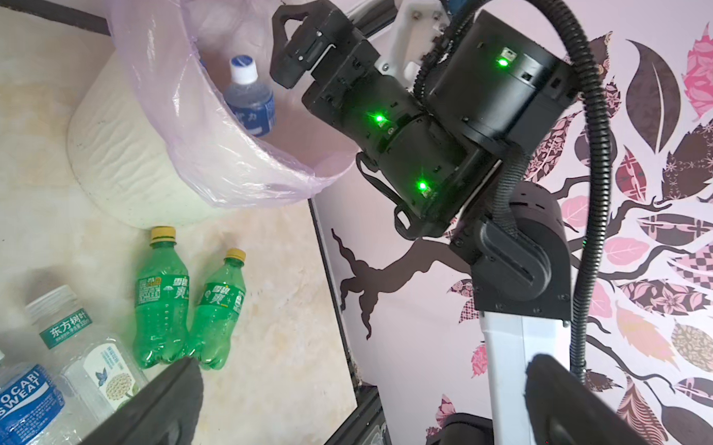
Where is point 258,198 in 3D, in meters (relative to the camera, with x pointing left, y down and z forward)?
(0.097, -0.024, 0.341)

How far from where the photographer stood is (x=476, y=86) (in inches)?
7.45

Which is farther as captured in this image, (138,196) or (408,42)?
(138,196)

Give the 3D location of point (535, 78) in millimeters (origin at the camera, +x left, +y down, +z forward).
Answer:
(-98, -74, 180)

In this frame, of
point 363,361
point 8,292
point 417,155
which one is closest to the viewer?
point 417,155

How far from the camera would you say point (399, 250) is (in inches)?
30.09

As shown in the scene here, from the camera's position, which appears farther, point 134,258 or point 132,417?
point 134,258

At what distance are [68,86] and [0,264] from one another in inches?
8.74

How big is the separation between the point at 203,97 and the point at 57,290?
0.275 metres

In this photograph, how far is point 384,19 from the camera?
68.6 cm

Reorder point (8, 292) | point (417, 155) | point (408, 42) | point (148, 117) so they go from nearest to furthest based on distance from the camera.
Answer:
point (417, 155), point (408, 42), point (148, 117), point (8, 292)

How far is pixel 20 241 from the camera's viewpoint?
1.273 ft

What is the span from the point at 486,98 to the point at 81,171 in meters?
0.475

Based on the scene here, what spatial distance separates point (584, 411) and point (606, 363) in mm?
652

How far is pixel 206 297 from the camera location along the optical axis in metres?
0.508

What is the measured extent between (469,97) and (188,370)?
0.589 ft

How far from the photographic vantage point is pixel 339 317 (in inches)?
32.27

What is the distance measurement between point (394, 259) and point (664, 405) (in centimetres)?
48.2

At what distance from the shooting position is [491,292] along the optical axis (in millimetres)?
226

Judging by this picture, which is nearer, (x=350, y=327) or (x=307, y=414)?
(x=307, y=414)

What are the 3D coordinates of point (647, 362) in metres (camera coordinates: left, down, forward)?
(-0.453, 0.200, 0.557)

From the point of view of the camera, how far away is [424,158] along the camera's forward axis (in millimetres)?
221

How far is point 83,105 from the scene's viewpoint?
1.329ft
